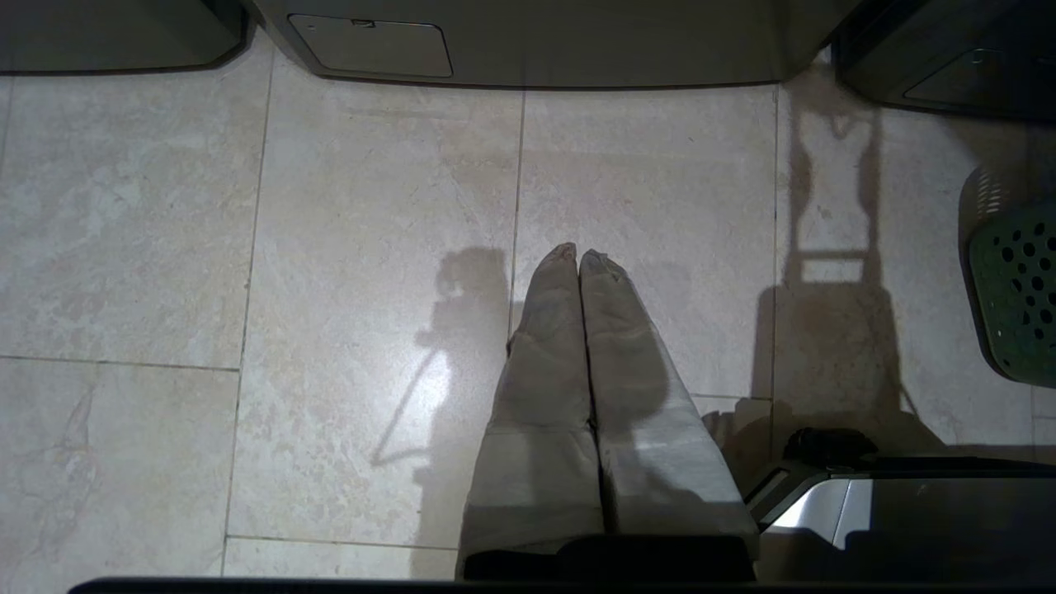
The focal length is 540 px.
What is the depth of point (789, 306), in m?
0.674
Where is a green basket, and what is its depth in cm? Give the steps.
Position in the image: (1013, 242)
Edge pixels: (1012, 211), (1012, 378)
Apparent size = 378 - 211 = 167 px
Physical size ≈ 19.8 cm
Distance = focal length · physical size / apparent size = 540 · 19.8 / 167 = 64.0 cm
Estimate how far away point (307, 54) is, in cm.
62.1
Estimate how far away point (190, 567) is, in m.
0.660
